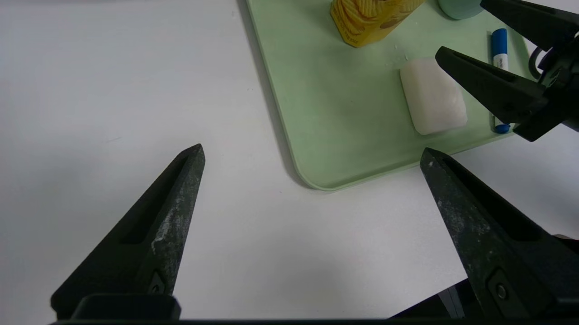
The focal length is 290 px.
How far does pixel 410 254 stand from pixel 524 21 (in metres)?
0.240

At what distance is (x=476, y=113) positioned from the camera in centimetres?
36.9

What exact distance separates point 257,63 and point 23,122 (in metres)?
0.201

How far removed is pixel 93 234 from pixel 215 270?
10.1cm

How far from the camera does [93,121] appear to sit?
0.793 feet

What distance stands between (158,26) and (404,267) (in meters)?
0.344

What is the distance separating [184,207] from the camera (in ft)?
0.323

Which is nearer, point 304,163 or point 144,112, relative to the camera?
point 144,112

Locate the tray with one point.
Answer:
(316,112)

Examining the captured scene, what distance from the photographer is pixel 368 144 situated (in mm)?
315

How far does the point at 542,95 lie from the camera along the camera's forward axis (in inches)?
7.34

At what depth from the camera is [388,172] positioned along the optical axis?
309 millimetres

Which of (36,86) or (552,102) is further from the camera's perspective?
(36,86)

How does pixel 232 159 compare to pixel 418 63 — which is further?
pixel 418 63

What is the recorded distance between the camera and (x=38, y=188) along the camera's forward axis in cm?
22.3

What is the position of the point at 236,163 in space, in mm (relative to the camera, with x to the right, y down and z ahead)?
(-48, -1, 272)

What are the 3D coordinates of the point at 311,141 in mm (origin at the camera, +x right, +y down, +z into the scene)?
(23, -24, 295)

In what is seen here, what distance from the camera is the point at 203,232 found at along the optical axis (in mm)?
254

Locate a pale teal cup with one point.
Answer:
[457,7]
